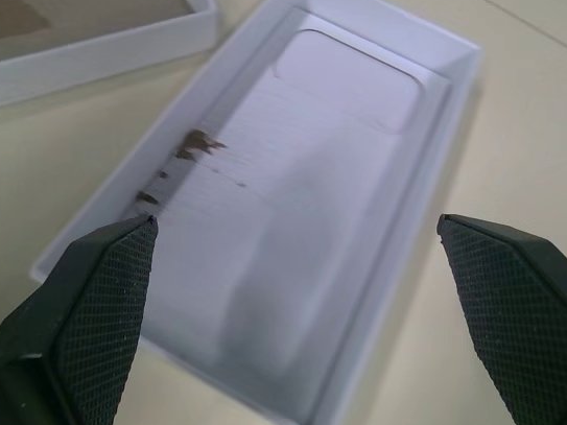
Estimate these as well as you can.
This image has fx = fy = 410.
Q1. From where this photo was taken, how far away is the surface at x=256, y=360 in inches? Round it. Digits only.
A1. 6

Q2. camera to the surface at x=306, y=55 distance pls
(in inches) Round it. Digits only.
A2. 9

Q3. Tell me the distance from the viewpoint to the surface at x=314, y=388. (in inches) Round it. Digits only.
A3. 6

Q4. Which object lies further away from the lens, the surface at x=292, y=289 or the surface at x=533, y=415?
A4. surface at x=292, y=289

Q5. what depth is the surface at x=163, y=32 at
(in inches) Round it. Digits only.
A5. 8

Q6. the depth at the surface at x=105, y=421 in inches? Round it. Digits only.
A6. 3

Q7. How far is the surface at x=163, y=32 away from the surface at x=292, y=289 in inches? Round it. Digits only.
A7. 5

